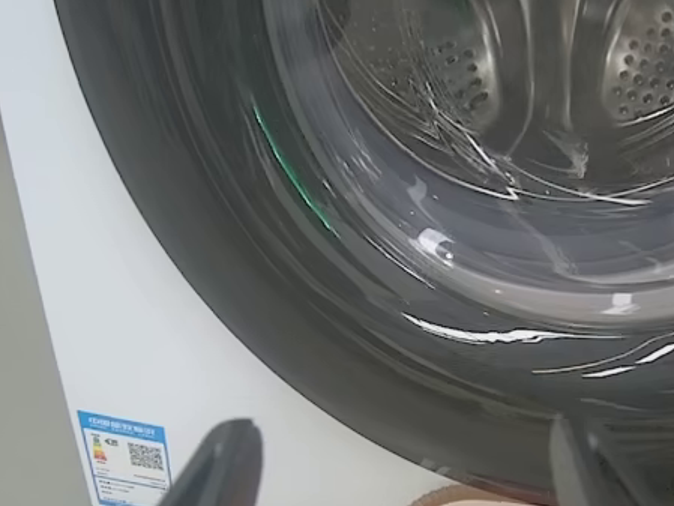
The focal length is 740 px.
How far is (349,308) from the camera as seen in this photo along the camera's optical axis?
0.441 meters

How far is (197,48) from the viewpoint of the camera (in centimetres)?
40.1

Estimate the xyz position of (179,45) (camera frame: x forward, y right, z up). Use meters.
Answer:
(0.399, -0.077, 0.103)

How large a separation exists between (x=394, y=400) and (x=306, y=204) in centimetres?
13.0

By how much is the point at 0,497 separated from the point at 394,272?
48.8 cm

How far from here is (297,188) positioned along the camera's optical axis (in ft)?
1.401

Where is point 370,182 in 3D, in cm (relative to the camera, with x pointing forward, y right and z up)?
(45.5, 2.2, 4.1)

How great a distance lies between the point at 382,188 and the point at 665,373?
0.202 metres

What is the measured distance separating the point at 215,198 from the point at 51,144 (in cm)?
11.8

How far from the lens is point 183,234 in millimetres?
441

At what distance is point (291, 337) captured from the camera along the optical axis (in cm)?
45.4

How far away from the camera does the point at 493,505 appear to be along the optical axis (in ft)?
1.730

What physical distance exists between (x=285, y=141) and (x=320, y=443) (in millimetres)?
244

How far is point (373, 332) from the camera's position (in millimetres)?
443

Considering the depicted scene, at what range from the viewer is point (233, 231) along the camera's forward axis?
1.417ft

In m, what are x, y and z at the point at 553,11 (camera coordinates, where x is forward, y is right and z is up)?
(0.411, 0.120, 0.131)

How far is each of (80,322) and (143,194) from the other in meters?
0.149

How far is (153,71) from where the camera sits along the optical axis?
40.1 cm
